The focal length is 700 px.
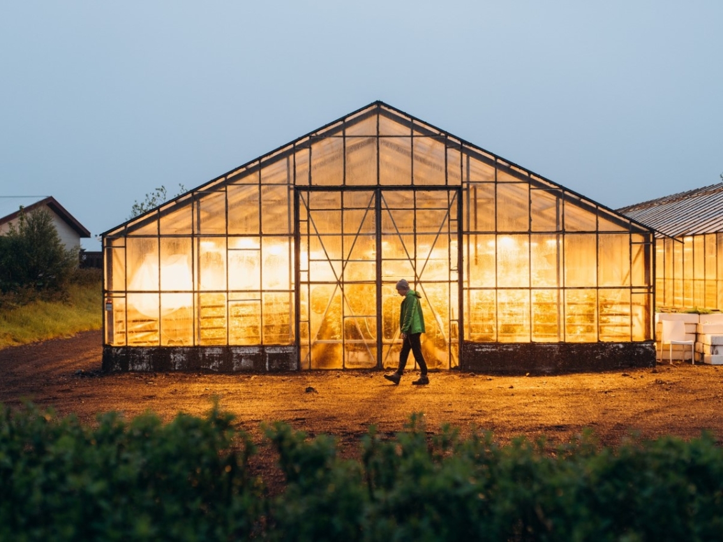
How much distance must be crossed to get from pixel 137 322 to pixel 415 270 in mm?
5825

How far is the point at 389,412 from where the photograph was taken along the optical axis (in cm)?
1011

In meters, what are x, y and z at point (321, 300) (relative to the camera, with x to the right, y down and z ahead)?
(-0.82, 0.60, 14.58)

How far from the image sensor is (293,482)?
14.5 feet

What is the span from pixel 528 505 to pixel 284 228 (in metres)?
11.2

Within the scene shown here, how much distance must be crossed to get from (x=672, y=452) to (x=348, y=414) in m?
6.26

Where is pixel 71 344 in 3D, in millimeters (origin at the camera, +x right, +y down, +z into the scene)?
(-8593, 2166, 20777)

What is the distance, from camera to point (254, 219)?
14538mm

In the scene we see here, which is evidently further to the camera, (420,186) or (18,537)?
(420,186)

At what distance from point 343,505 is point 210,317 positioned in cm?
1119

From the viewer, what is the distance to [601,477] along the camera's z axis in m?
3.98

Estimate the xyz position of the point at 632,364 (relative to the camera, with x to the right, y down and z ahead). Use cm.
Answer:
(559, 193, 1444)

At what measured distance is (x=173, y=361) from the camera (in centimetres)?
1430

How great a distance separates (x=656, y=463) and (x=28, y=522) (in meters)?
3.58

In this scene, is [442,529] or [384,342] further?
[384,342]

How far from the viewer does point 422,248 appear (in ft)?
48.4

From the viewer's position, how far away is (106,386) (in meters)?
12.9

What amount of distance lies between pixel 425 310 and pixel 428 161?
3.15 metres

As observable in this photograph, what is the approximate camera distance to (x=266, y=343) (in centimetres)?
1445

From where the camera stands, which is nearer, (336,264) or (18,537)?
(18,537)

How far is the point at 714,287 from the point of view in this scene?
1782 centimetres
